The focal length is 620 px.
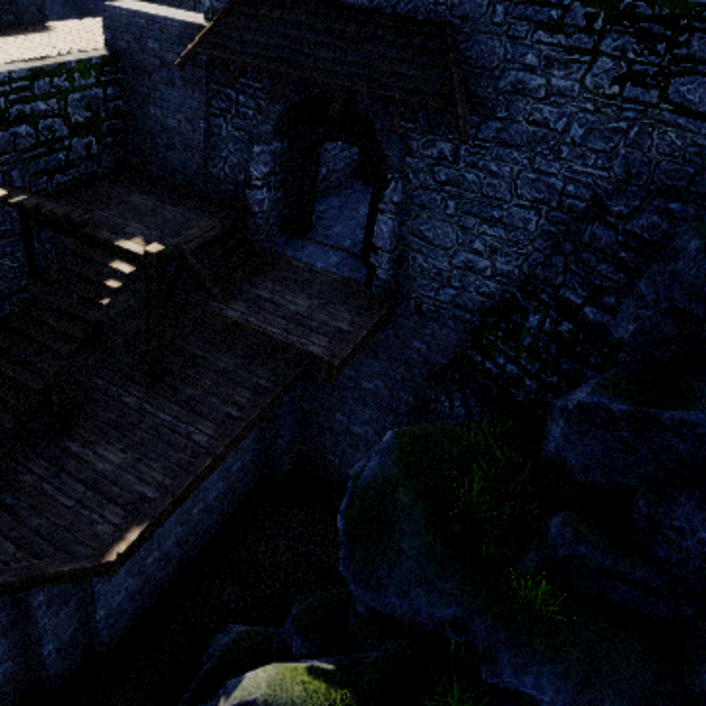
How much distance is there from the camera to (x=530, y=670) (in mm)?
9334

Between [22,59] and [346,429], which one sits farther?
[346,429]

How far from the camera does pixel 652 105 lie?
32.4 feet

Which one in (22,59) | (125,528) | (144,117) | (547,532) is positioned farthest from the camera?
(144,117)

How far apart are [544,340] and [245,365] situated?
262 inches

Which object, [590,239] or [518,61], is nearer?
[518,61]

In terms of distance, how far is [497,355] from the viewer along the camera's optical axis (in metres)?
12.8

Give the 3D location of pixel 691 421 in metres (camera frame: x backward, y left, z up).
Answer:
(-8.48, -4.28, -0.82)

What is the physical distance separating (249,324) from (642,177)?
7337 mm

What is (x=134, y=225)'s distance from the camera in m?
12.8

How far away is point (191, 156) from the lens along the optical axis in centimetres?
1413

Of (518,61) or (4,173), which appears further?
(4,173)

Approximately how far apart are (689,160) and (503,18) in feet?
12.3

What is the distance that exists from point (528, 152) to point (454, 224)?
1968mm

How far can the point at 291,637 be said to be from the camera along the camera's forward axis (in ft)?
39.1

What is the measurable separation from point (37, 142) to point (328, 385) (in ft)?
28.9

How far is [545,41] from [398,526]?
8.30 m

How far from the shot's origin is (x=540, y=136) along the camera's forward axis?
35.4ft

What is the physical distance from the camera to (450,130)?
448 inches

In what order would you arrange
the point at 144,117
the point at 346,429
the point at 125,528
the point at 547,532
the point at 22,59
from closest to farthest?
the point at 547,532 < the point at 125,528 < the point at 22,59 < the point at 144,117 < the point at 346,429

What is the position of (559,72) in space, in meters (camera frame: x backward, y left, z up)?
(-10.16, -3.39, 4.67)

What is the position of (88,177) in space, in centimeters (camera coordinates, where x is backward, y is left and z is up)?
(-1420, 644, 428)

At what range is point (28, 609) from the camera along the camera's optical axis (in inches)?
421
